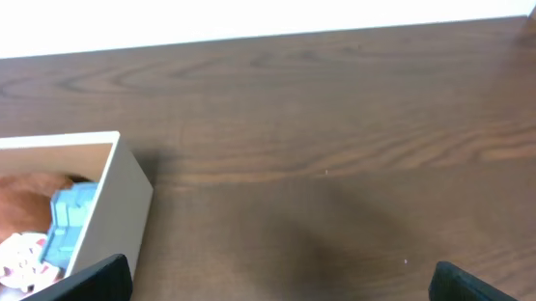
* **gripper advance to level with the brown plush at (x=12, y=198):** 17.1cm
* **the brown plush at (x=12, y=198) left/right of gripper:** left
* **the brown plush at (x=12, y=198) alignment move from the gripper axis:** left by 24.2cm / down by 6.9cm
